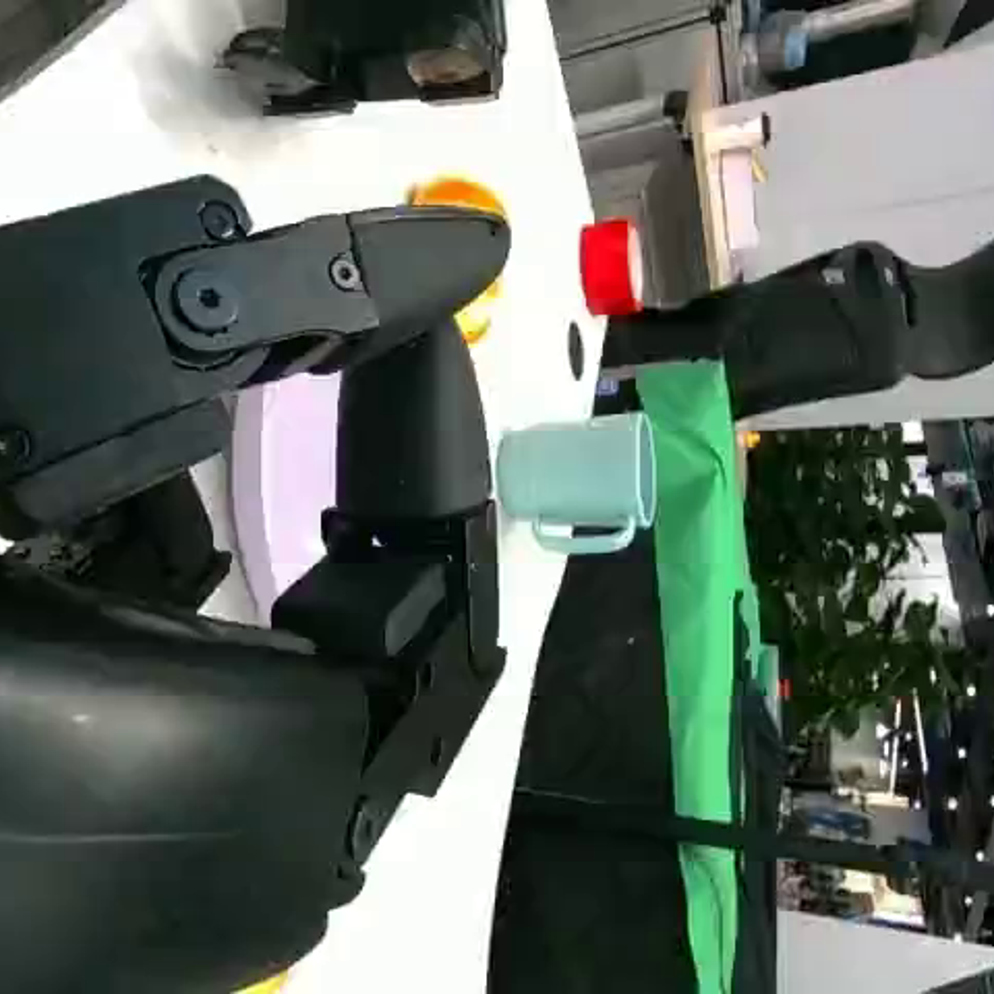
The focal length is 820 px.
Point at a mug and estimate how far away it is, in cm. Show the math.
Location: (576, 477)
Edge pixels: (570, 424), (587, 553)
Apparent size = sqrt((587 - 570)^2 + (553 - 424)^2) = 130 px
Physical size ≈ 9.0 cm
Depth = focal length * physical size / apparent size = 820 * 9.0 / 130 = 56.8 cm
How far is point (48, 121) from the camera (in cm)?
22.6
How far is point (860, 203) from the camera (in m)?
1.861
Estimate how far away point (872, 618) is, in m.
4.014
